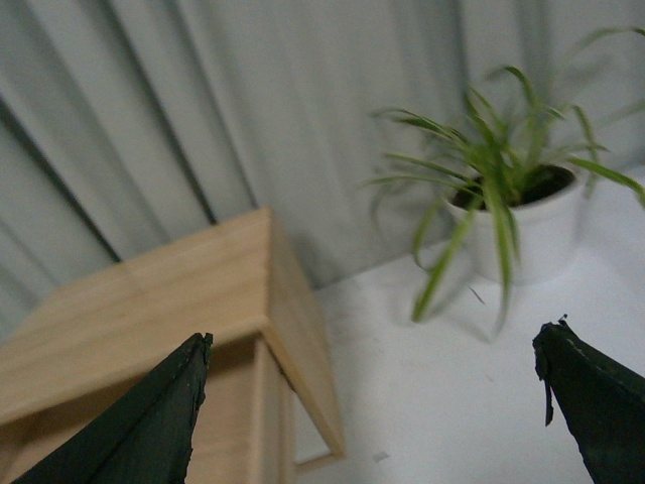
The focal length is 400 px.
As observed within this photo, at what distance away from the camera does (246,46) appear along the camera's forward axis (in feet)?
1.66

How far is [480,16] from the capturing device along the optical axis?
20.21 inches

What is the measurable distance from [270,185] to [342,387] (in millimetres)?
304

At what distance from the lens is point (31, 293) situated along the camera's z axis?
2.051 ft

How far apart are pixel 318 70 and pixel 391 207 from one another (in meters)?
0.24

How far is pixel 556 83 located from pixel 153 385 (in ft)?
2.14

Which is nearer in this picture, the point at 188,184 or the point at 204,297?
the point at 204,297

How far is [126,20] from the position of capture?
467 millimetres

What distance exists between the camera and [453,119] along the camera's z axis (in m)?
0.59

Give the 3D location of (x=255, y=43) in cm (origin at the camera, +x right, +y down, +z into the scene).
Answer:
(-8.5, -25.7, 50.5)

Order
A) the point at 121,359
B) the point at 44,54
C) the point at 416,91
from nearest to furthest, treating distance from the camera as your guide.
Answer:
1. the point at 121,359
2. the point at 44,54
3. the point at 416,91

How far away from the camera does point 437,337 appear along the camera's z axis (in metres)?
0.50

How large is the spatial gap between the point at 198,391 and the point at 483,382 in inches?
16.01

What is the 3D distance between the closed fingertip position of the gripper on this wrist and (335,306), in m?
0.52

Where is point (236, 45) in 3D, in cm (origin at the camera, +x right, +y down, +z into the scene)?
(-10.9, -25.4, 50.3)

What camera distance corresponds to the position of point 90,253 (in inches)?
23.91

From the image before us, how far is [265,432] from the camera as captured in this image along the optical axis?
0.28 metres

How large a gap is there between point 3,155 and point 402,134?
1.800 ft

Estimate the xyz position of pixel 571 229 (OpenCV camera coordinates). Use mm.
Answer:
(319, -23, 509)

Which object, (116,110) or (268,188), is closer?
(116,110)

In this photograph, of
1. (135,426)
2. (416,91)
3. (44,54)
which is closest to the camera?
(135,426)

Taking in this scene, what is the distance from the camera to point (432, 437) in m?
0.40

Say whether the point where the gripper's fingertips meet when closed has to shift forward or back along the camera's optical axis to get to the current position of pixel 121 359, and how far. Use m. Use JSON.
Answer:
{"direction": "forward", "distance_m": 0.221}

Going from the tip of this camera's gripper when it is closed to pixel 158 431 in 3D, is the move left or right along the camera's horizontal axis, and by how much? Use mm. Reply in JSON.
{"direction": "left", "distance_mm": 39}

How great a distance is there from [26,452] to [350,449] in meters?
0.32

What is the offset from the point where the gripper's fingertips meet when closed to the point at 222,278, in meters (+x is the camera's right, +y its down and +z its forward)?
(-0.102, 0.007, 0.275)

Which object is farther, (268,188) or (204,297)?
(268,188)
